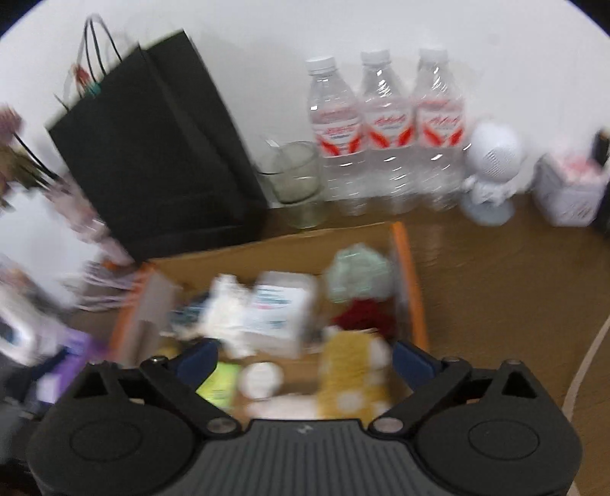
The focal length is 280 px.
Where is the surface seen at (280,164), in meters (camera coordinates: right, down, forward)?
(-0.039, -0.157, 0.383)

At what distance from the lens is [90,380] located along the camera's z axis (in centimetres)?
6.5

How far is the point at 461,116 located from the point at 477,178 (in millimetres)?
97

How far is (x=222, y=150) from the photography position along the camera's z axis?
1.071 feet

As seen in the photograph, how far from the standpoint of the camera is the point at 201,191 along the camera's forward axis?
32.0cm

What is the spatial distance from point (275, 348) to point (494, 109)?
1.338 ft

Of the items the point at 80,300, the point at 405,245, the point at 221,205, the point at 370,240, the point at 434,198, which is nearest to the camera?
the point at 405,245

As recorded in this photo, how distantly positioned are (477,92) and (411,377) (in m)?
0.358

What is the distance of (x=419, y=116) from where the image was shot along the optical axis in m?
0.270

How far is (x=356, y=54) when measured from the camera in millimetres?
256

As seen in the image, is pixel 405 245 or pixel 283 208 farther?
pixel 283 208

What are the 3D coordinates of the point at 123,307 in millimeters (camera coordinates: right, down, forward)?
(-327, 60, 427)

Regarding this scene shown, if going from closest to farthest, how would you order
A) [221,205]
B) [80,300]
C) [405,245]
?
[405,245] → [221,205] → [80,300]

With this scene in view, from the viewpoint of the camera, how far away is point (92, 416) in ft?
0.154

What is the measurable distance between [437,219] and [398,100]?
0.172 meters

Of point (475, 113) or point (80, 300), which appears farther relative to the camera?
point (80, 300)

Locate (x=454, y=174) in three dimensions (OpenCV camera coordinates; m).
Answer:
(0.198, -0.134, 0.327)

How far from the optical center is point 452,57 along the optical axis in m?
0.230

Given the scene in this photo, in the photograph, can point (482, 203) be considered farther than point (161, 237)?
No

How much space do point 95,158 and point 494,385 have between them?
0.455m

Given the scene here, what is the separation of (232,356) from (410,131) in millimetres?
332

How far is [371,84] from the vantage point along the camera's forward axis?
10.44 inches

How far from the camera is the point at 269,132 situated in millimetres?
366
